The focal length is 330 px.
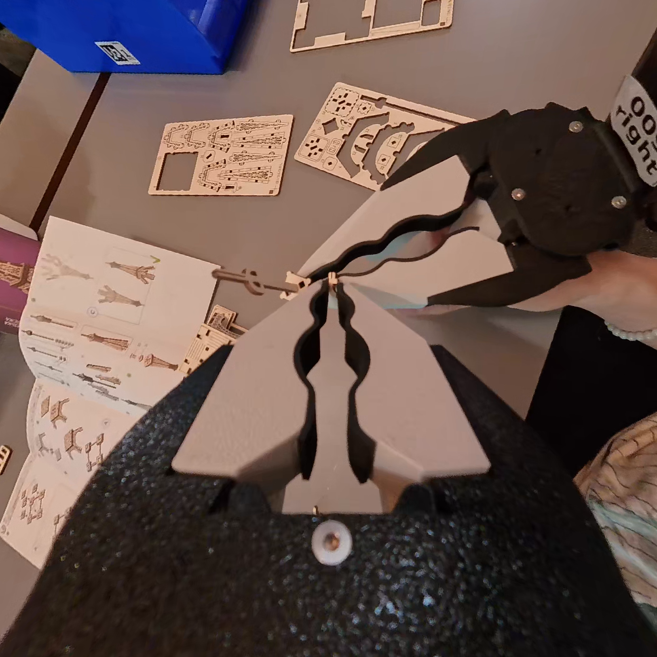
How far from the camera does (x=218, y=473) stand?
0.213 ft

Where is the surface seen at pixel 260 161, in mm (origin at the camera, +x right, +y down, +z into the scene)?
(-70, -175, 335)

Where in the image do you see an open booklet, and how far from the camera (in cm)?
(114, 309), 32.0 cm

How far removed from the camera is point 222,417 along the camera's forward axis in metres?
0.076

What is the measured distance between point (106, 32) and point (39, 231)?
9.66 inches

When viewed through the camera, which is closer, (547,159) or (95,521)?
(95,521)

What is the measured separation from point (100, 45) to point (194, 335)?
367 millimetres

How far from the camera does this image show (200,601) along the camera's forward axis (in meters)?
0.046

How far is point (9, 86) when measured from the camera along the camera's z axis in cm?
151.2

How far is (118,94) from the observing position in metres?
0.417

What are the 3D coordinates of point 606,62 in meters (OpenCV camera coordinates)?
(0.226, -0.216, 0.253)

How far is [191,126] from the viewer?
0.369m

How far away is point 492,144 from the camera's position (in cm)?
14.8

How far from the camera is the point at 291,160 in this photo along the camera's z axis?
0.327m

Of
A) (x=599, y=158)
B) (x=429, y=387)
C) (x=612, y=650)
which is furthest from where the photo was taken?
(x=599, y=158)

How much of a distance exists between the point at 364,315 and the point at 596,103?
11.93 inches

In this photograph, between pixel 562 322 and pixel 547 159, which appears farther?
pixel 562 322

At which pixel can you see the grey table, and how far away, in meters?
[513, 36], 0.278 meters

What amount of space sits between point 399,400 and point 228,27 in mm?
446
